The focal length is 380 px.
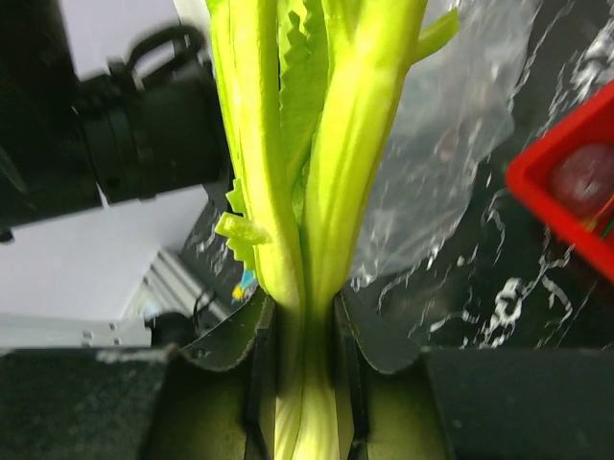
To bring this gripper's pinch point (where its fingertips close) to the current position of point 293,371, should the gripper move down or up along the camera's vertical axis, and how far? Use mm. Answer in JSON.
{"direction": "down", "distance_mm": 21}

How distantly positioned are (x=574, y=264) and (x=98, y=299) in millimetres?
752

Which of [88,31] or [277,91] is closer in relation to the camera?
[277,91]

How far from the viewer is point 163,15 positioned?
588 mm

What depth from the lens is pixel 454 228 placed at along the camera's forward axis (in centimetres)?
41.6

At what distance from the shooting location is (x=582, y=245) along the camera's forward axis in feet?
0.90

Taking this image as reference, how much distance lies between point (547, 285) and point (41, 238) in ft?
2.33

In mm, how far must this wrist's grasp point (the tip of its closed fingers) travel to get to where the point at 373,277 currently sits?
319

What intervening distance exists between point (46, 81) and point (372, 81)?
123mm

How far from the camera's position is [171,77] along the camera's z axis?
17.1cm

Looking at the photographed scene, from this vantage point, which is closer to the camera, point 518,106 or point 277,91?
point 277,91

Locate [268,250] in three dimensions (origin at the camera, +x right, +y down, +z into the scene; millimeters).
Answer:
(-12, 4, 102)

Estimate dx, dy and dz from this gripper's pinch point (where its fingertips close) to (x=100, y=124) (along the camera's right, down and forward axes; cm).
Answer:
(-8.6, -6.5, 0.6)

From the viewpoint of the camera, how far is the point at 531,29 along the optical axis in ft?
1.44

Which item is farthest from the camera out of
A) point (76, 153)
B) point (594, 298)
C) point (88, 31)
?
point (88, 31)

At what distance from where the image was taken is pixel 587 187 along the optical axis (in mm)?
291

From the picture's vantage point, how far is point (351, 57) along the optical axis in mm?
87

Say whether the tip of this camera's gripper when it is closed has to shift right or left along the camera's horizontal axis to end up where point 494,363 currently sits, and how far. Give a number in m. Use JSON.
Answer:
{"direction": "right", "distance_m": 0.018}

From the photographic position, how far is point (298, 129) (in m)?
0.10

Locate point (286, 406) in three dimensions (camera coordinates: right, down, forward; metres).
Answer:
(-0.007, 0.050, 0.108)

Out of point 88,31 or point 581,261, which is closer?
point 581,261

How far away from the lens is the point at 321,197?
10.0 centimetres

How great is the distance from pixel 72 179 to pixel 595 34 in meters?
0.50

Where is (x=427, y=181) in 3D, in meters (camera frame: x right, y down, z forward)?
(0.141, -0.064, 0.454)

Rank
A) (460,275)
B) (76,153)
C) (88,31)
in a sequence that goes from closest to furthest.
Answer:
1. (76,153)
2. (460,275)
3. (88,31)

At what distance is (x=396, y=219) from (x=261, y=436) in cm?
41.8

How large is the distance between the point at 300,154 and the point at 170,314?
0.41 meters
